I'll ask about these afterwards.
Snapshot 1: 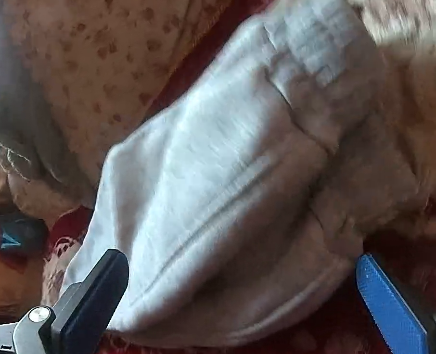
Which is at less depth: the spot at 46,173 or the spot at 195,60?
The spot at 195,60.
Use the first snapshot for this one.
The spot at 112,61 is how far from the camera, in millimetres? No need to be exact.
550 mm.
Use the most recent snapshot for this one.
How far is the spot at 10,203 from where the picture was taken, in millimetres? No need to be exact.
1143 mm.
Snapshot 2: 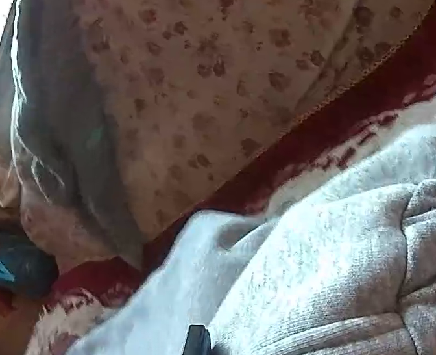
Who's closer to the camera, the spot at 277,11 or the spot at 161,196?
The spot at 277,11.
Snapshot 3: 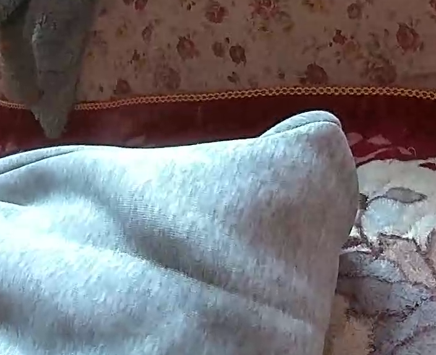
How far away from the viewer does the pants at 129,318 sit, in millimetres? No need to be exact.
131 mm.
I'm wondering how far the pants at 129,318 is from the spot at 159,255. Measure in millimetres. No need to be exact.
27 mm.
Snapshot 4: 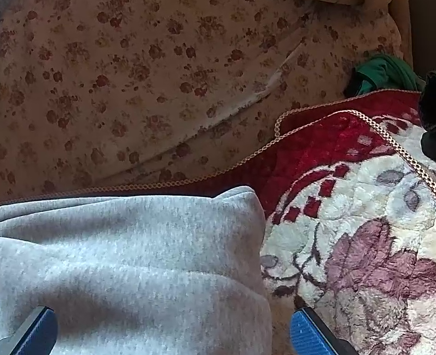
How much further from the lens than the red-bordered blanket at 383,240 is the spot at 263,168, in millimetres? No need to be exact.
201 mm.
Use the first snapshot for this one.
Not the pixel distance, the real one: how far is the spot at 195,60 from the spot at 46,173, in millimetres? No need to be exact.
645 mm.
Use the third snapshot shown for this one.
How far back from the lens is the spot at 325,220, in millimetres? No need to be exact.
164 mm.
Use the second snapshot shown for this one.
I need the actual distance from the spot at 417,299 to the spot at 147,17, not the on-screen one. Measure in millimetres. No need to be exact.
624 mm.
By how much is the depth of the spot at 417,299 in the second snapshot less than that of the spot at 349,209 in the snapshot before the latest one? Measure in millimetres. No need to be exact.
95 mm.
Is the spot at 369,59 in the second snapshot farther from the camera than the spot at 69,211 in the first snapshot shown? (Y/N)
N.
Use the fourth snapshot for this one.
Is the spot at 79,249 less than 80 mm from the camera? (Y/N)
N.
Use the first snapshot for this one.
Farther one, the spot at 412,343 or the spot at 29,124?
The spot at 29,124.
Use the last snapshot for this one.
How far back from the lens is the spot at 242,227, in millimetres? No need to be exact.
201 mm.
